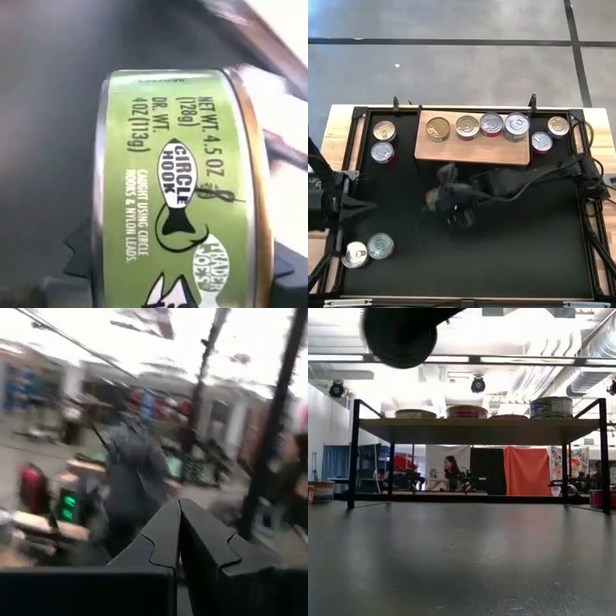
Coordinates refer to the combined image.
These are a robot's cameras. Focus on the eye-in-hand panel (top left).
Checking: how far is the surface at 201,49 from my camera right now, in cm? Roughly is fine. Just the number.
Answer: 43
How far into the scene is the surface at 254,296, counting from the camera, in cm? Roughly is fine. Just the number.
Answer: 6
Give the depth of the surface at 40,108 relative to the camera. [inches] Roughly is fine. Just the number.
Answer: 12
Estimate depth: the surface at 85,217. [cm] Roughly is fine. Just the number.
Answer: 31
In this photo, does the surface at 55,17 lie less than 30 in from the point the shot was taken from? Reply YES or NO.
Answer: YES
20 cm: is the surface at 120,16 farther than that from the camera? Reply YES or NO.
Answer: YES
